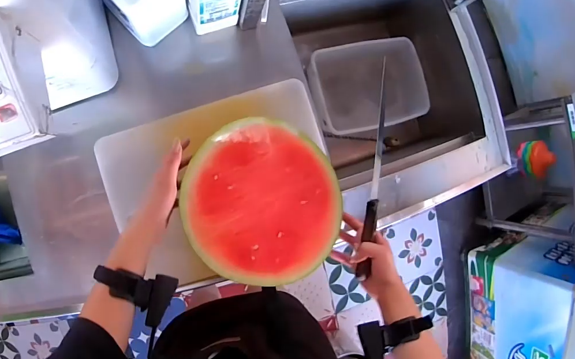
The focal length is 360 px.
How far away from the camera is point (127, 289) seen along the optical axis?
1.211 feet

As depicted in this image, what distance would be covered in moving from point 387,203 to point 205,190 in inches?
14.77

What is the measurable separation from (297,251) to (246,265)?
0.248ft

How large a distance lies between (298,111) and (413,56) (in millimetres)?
489

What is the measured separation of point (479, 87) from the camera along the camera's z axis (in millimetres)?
726

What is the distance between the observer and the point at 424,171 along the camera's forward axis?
0.70 metres

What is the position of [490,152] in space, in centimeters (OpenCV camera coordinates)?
(48.9, -5.4, 74.4)

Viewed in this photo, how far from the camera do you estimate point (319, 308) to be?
5.009 feet

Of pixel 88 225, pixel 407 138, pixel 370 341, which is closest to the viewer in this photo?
pixel 370 341

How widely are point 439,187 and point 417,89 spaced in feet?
1.14

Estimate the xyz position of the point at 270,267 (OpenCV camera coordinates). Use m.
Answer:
(-0.021, 0.123, 0.488)

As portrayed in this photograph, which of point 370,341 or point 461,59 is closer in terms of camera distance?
point 370,341

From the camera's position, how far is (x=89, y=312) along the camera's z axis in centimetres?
33.8

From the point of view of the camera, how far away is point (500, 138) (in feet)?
2.47

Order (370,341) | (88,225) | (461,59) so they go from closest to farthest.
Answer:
1. (370,341)
2. (88,225)
3. (461,59)

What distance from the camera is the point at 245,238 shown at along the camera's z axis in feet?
1.58

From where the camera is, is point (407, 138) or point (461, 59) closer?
point (461, 59)

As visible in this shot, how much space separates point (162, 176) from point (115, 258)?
118mm

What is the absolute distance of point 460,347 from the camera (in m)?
1.71

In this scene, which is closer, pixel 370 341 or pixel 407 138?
pixel 370 341

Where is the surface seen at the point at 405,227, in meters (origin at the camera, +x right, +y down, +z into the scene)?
(0.570, 0.230, 1.619)

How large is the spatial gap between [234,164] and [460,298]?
170.2cm

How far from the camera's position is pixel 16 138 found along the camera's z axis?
239mm
